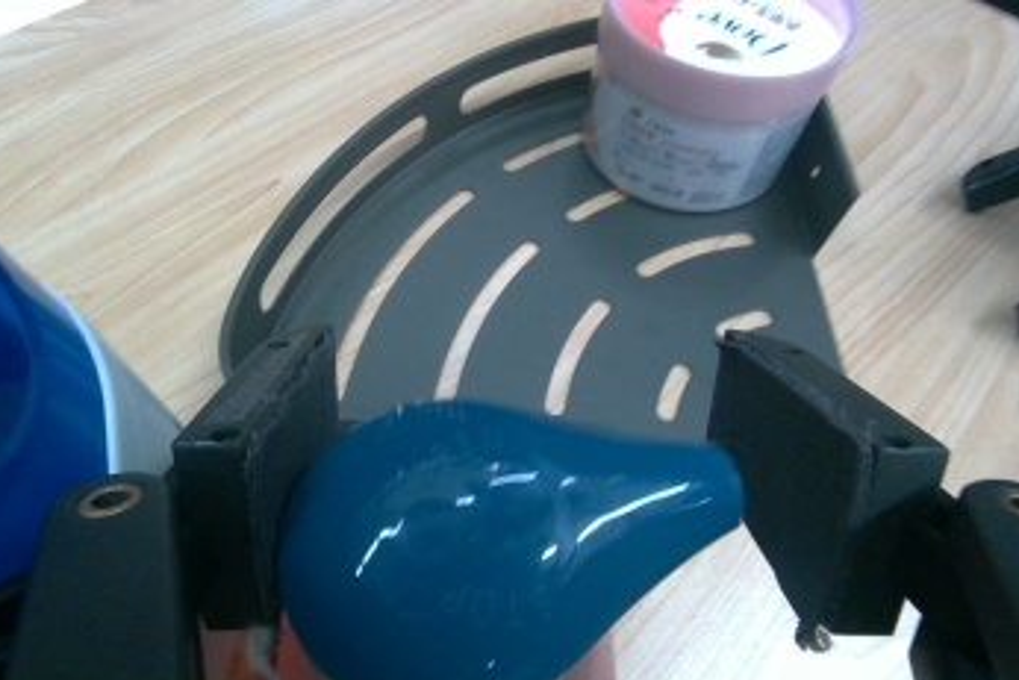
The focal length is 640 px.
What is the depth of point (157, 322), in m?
0.250
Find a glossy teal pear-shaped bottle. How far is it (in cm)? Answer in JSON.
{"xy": [487, 522], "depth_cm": 7.0}
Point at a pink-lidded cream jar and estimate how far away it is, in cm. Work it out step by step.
Location: (717, 66)
Edge pixels: (590, 105), (811, 105)
Span in pixels = 811 − 590 = 221 px
Real span ≈ 8.5 cm
Distance = focal length × real span / span in pixels = 640 × 8.5 / 221 = 24.6 cm
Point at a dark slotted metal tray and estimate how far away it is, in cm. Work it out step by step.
Location: (508, 287)
Edge pixels: (289, 207), (821, 241)
Span in pixels = √((821 − 289)² + (241 − 207)²) = 533 px
Real span ≈ 21.8 cm
Distance = focal length × real span / span in pixels = 640 × 21.8 / 533 = 26.2 cm
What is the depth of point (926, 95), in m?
0.330
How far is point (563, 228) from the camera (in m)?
0.276
